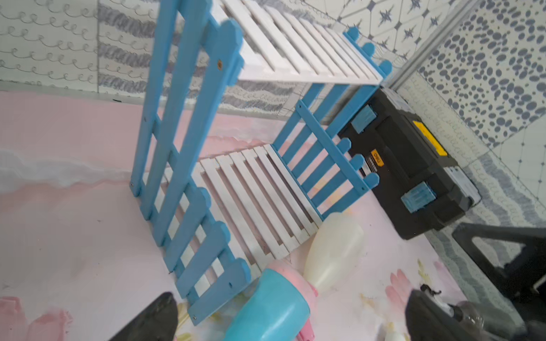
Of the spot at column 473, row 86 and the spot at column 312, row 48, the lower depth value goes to the spot at column 312, row 48.
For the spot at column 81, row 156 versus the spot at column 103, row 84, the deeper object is the spot at column 103, row 84.
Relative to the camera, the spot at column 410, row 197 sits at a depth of 585 mm.
